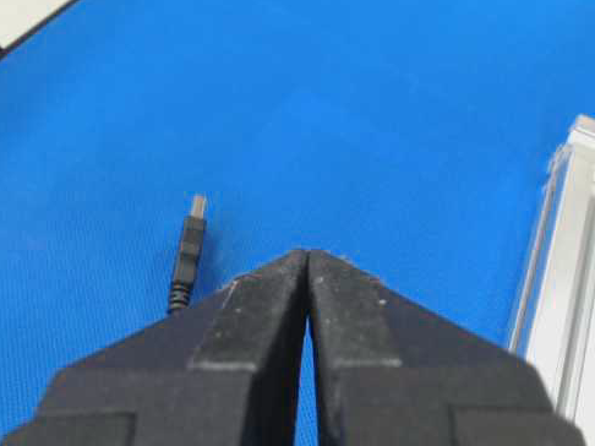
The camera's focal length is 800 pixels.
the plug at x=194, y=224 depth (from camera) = 27.9 cm
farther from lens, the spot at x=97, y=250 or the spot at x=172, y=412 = The spot at x=97, y=250
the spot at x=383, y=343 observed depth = 9.1 cm
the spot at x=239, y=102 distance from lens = 34.3 cm
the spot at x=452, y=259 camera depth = 30.5 cm
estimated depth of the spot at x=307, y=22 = 39.1 cm
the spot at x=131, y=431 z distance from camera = 6.9 cm
